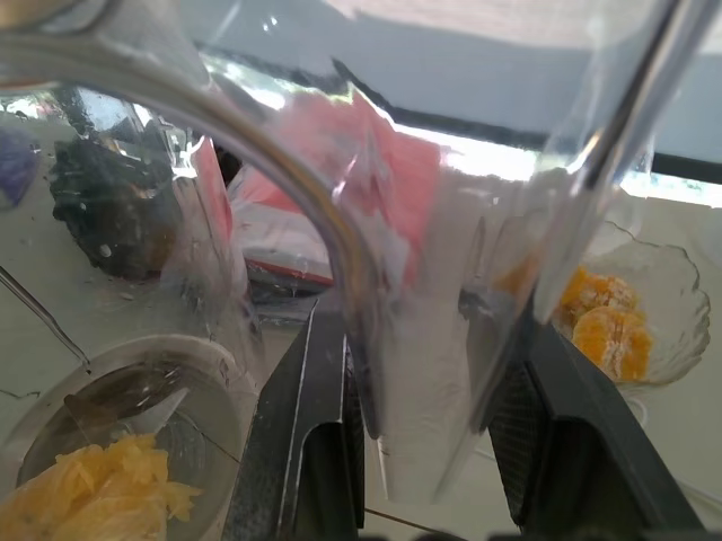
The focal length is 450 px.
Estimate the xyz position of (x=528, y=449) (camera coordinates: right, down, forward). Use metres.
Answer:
(0.025, 0.026, 0.064)

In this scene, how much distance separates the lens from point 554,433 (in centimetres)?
6.0

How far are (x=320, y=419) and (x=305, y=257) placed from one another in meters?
0.29

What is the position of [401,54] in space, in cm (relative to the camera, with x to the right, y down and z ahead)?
(1.5, -7.1, 14.3)

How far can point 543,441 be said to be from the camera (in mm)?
61

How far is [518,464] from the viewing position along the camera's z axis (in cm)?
6.8

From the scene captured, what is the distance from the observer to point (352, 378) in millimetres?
68

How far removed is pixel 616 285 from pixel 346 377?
1.147ft

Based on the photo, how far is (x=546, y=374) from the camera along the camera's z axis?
0.214 ft

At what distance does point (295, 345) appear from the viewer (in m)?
0.07

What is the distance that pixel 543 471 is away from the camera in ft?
0.21

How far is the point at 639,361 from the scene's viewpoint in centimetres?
32.1

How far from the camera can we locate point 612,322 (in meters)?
0.33

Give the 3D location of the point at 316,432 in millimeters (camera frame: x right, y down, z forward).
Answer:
(-5, 22, 61)
